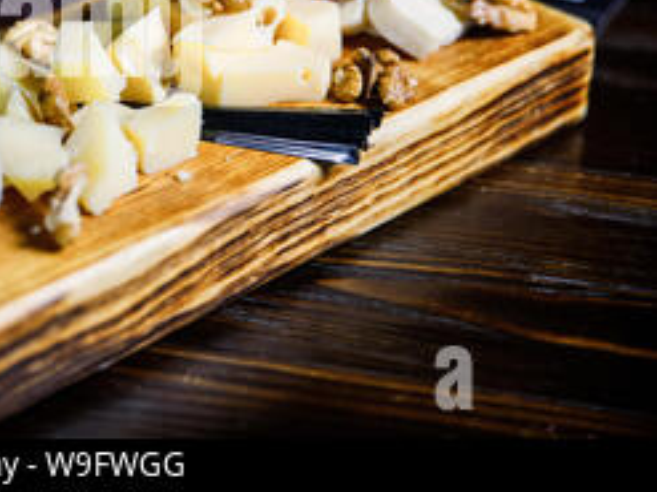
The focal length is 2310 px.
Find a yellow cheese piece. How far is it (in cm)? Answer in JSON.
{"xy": [264, 75], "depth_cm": 75.1}
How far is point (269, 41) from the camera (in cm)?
76.0
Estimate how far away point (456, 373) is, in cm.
70.4
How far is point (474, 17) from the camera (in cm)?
79.6
